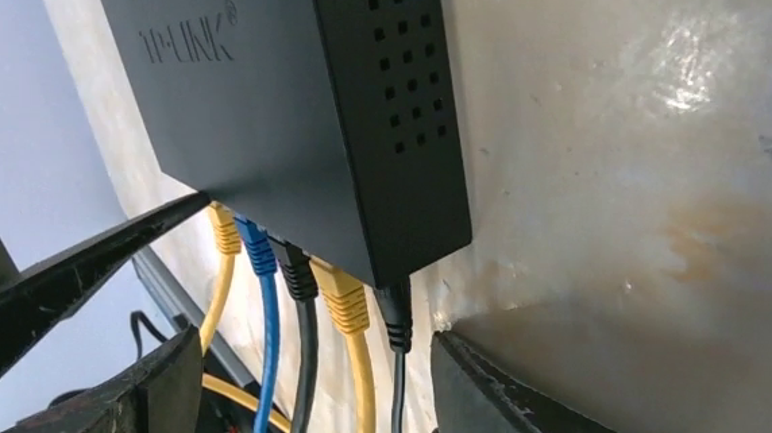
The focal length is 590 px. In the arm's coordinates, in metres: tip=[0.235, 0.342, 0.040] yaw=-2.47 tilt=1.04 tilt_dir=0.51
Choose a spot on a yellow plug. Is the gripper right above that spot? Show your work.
Yellow plug: pixel (342, 290)
Spot straight below the gripper: (402, 303)
Gap right in the picture ≈ -0.010 m
Gap up in the picture ≈ 0.003 m
Picture right, in the arm's axes = (cos(yaw), sin(yaw)) = (cos(-2.47), sin(-2.47)) = (-0.783, -0.622)
Picture up, in the arm's axes = (-sin(yaw), cos(yaw)) = (0.622, -0.783)
Move = gap right × picture right + gap up × picture up = -0.010 × (-0.783, -0.622) + 0.003 × (0.622, -0.783) = (0.010, 0.004) m
New position = tip + move = (0.235, 0.342) + (0.010, 0.004) = (0.245, 0.346) m
Distance to move = √(0.010² + 0.004²) = 0.011 m
Lined up (within 0.02 m)? 0.011 < 0.02, so yes
